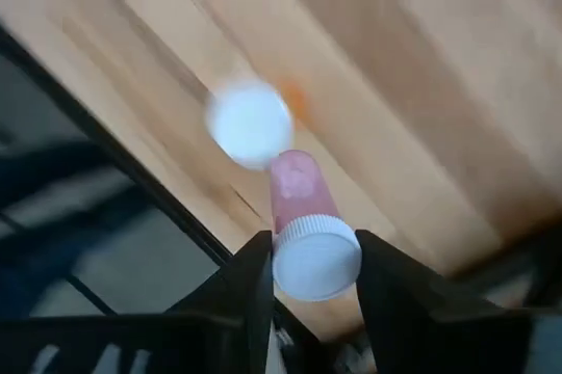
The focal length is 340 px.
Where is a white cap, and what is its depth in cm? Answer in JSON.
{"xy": [316, 260], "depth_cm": 9.0}
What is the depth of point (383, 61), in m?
0.220
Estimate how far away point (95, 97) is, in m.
0.290
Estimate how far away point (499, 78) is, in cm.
20.7
